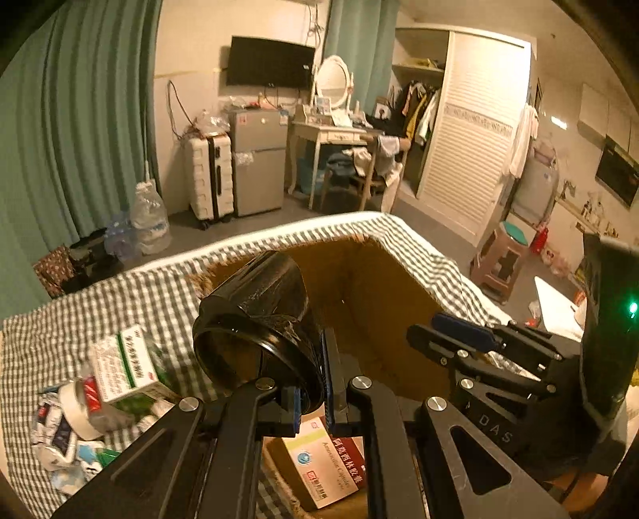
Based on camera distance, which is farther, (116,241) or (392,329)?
(116,241)

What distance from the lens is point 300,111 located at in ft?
5.630

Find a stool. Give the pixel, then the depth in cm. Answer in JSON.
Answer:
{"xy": [502, 256], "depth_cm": 126.6}

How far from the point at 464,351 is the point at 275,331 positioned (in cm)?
11.3

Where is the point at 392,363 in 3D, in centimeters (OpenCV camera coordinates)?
(12.3, 13.3, 33.4)

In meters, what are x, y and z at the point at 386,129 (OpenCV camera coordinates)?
(0.765, -1.419, 2.045)

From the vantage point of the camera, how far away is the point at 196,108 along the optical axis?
4.545 ft

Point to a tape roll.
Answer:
[80, 403]

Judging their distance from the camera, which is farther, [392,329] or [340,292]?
[340,292]

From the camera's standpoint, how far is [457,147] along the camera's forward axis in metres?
1.712

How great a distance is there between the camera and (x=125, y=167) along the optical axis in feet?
4.437

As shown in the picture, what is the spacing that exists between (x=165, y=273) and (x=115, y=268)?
1.218 meters

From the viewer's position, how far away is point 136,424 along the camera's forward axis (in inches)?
8.87

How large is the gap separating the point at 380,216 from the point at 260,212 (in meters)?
1.378

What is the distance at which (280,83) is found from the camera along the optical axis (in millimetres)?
1540

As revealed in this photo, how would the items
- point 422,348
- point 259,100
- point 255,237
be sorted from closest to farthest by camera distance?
point 422,348 < point 255,237 < point 259,100

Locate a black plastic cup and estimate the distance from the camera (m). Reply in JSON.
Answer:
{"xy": [256, 315], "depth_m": 0.095}

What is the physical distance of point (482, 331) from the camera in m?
0.139

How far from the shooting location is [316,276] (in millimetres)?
339

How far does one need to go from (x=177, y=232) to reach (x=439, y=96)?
2634mm

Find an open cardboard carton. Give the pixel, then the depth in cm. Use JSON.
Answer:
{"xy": [379, 287], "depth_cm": 33.1}
